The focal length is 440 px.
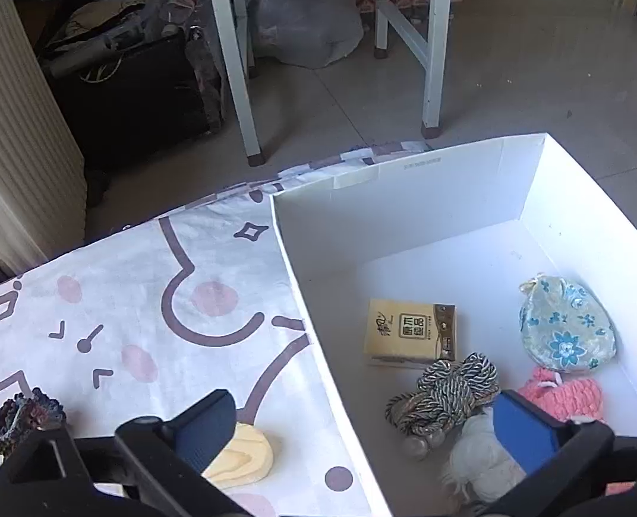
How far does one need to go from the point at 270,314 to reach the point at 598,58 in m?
1.255

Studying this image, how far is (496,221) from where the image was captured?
0.438 m

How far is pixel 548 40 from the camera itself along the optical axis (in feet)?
3.574

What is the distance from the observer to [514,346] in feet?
1.161

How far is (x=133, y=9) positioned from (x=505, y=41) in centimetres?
97.1

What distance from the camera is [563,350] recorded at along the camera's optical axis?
314 mm

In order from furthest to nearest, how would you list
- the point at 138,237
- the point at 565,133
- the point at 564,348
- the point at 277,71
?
the point at 277,71
the point at 565,133
the point at 138,237
the point at 564,348

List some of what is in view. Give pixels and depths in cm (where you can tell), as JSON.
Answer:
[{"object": "white box", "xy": [425, 192], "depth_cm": 37.6}, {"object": "tissue pack", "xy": [410, 331], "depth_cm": 34.4}, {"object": "floral pouch", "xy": [568, 331], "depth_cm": 32.1}, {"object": "dark scrunchie", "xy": [24, 421]}, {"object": "coiled cord", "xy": [445, 394]}, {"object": "patterned cloth", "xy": [127, 310], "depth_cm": 42.0}]

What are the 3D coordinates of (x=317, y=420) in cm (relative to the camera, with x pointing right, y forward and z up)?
(-0.3, 33.4, -12.8)

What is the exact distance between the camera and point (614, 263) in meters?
0.315

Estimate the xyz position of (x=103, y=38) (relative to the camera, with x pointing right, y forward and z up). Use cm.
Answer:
(-39.8, 66.6, 40.2)

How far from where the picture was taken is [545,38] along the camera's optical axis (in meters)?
1.102

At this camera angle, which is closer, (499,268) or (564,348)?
(564,348)

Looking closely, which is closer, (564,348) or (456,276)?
(564,348)

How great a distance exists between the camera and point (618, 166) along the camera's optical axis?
73.3 cm

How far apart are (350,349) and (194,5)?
0.792 m

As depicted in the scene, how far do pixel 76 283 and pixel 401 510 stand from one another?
15.81 inches

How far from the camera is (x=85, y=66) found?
0.673 meters
